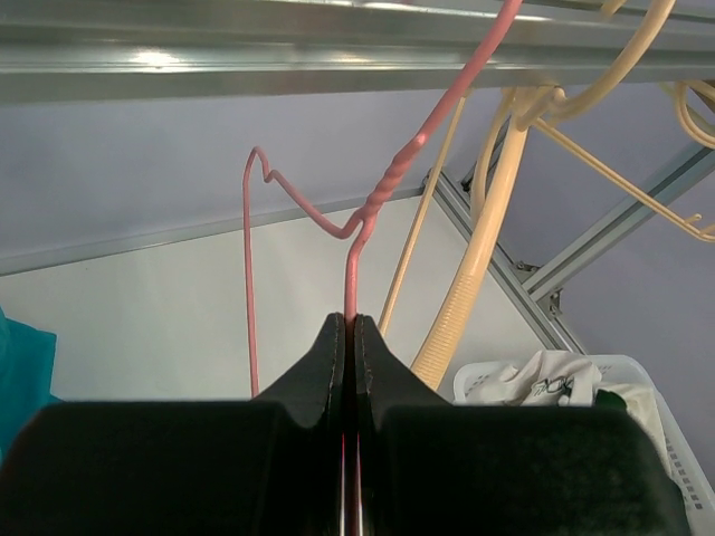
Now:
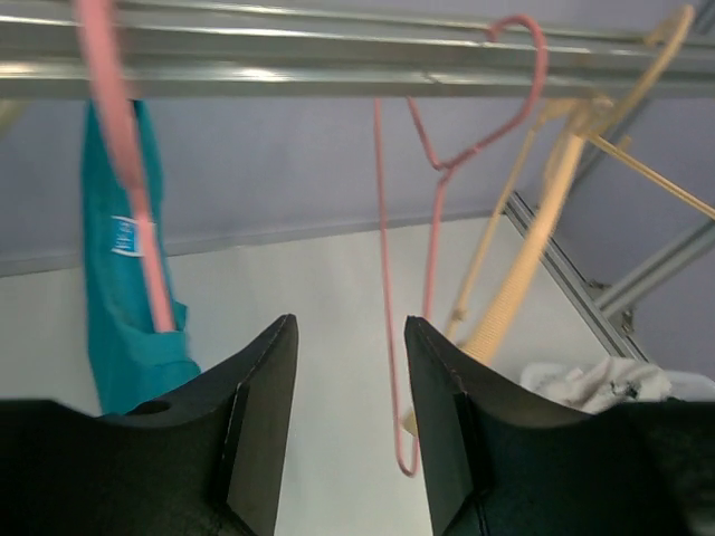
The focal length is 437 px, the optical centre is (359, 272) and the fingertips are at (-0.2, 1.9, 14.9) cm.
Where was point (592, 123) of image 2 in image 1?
[536, 116]
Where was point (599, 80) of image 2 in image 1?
[549, 62]
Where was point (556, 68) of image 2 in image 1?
[501, 46]
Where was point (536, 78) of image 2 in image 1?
[474, 60]
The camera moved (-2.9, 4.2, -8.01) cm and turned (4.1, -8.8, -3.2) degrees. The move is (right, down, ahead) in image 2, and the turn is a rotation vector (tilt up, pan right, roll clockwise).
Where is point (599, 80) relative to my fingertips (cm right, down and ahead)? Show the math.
In image 1: (549, 62)
Lens distortion: small
With the camera's turn undone = (549, 62) rotated by (-4.1, 8.8, 3.2) degrees = (639, 97)
Disparity in x = 639 − 599 = 40 px
Pixels from centre = 639 − 359 = 280 px
Depth = (focal length × move right − pixels from centre × move ahead) / disparity = (437 × (-2.9) − 280 × (-8.01)) / 40 = (-1267.3 − (-2242.8)) / 40 = 975.5 / 40 = 24.4 cm
Right of the camera ≈ 13.6 cm
Down from the camera ≈ -10.8 cm
Offset = (right, down, depth) − fingertips = (13.6, -10.8, 24.4) − (-0.2, 1.9, 14.9) = (13.8, -12.7, 9.5) cm
Between the fingers? no
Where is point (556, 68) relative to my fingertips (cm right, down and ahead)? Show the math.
In image 1: (501, 46)
Lens distortion: small, but there's too little parallax to triangulate reliably
Depth ≈ 23.8 cm
Right of the camera ≈ 10.9 cm
Down from the camera ≈ -11.2 cm
Offset = (right, down, depth) − fingertips = (10.9, -11.2, 23.8) − (-0.2, 1.9, 14.9) = (11.1, -13.1, 8.9) cm
Between the fingers? no
